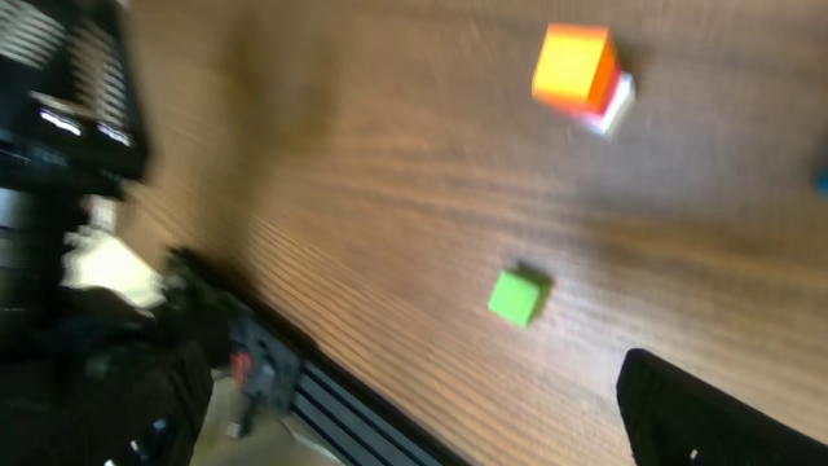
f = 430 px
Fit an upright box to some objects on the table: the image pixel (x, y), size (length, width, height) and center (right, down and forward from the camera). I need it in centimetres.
- green cube: [516, 297], [2.8, 2.8, 1.9], [6.5, 3.8, 26.0] cm

